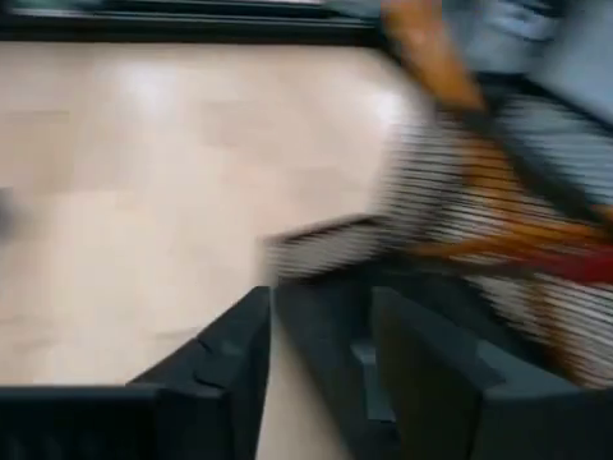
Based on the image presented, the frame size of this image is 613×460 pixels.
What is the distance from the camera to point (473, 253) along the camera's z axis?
0.161m

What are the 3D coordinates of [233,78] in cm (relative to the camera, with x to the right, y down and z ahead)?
(-6.2, -12.7, 34.3)

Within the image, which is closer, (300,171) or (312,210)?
(312,210)

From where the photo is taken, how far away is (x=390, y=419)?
6.03 inches

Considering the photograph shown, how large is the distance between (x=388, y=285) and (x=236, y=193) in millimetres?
101

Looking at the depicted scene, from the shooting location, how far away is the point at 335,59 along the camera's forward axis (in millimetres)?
410

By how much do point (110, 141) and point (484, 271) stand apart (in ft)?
0.734

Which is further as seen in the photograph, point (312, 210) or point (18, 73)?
point (18, 73)

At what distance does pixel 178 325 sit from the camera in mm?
170

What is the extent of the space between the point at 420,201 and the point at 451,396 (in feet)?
0.370

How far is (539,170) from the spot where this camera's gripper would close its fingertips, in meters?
0.070

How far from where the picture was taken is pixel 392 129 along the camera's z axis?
0.325 meters

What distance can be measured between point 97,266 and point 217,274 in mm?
55

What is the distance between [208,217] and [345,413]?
0.391 ft

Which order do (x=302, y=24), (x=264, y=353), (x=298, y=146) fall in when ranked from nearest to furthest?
1. (x=264, y=353)
2. (x=298, y=146)
3. (x=302, y=24)

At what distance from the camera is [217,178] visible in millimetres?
245

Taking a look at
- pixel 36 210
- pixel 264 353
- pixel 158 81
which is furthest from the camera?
pixel 158 81

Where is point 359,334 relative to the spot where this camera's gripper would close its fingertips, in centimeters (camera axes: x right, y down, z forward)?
(1.9, 2.5, 6.9)

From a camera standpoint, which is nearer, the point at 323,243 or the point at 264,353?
the point at 264,353

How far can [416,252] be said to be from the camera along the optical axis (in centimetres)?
18.4

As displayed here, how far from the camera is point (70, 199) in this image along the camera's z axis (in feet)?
0.690

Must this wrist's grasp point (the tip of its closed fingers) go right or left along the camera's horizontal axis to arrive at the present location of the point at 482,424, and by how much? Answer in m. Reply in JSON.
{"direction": "right", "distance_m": 0.021}

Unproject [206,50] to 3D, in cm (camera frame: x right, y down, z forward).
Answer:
(-9.3, -16.6, 37.7)

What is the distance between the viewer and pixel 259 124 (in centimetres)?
29.8

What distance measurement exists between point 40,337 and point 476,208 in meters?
0.172

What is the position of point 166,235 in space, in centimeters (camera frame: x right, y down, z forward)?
(-7.1, 0.3, 20.4)

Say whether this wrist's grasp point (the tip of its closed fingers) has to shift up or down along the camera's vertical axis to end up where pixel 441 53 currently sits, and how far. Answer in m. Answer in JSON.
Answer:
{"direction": "up", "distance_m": 0.078}
